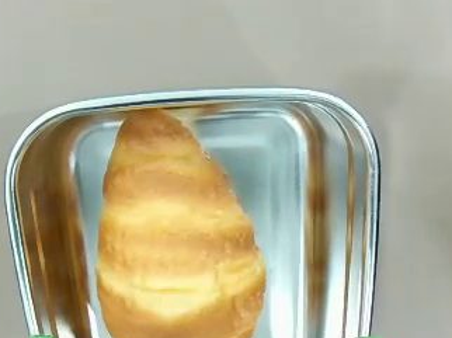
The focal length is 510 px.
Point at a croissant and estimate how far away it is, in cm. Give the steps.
Position in the image: (177, 264)
Endpoints: (97, 265), (265, 277)
Apparent size = sqrt((265 - 97)^2 + (277 - 265)^2) = 168 px
True size ≈ 6.5 cm
Distance = focal length * true size / apparent size = 510 * 6.5 / 168 = 19.7 cm
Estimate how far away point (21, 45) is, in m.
0.199
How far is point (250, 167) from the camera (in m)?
0.218
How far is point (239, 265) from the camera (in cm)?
18.9
